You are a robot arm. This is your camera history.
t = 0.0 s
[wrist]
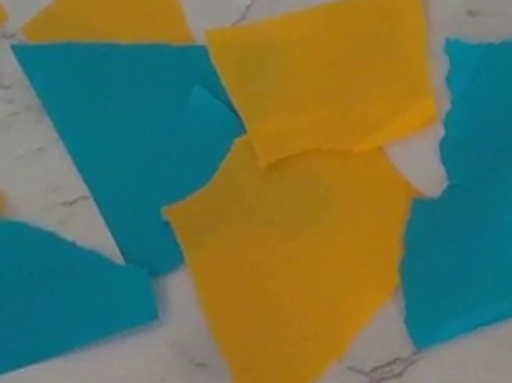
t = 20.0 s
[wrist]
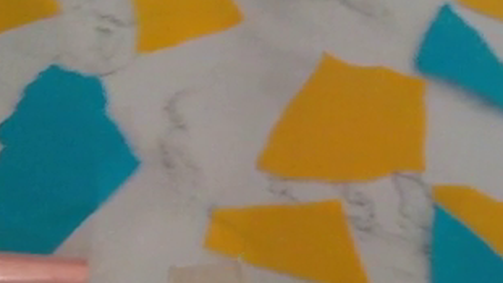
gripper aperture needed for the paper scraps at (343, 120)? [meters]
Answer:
0.065
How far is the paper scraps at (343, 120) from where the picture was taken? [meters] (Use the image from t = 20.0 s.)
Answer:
0.283
